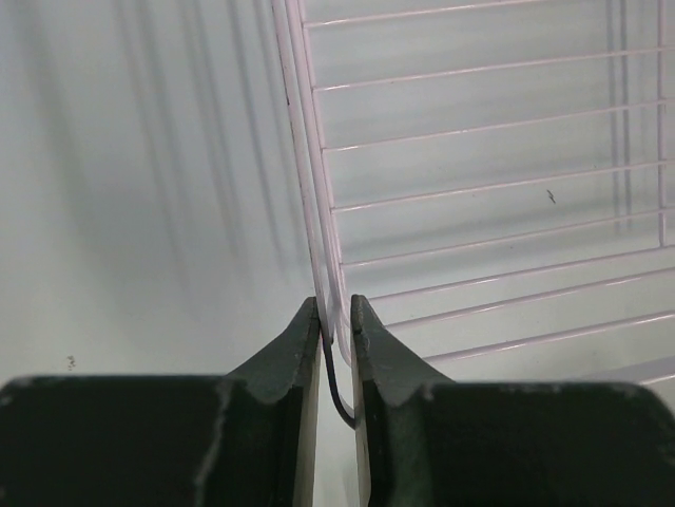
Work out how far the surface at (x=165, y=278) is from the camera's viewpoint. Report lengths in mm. I'd say 225 mm.
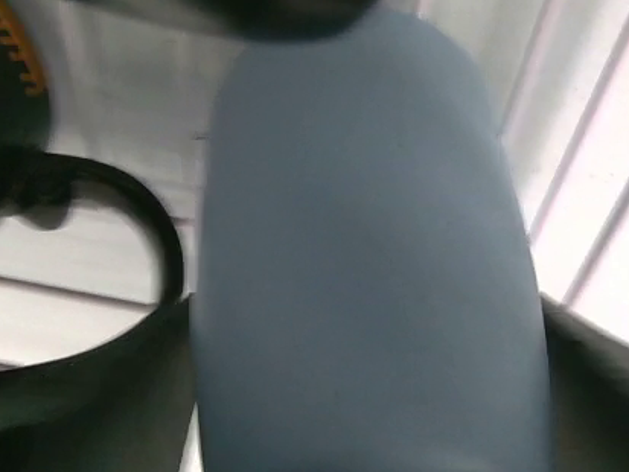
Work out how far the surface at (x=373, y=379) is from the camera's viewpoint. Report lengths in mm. I'd say 92 mm.
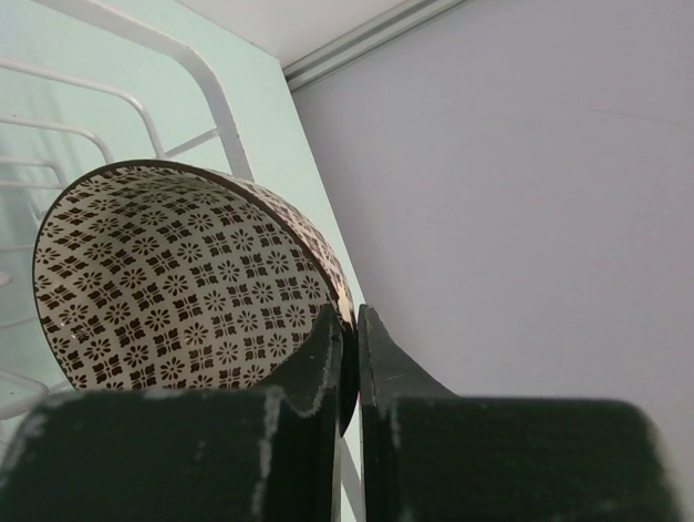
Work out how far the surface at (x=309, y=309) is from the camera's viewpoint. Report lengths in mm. I'd say 171 mm.
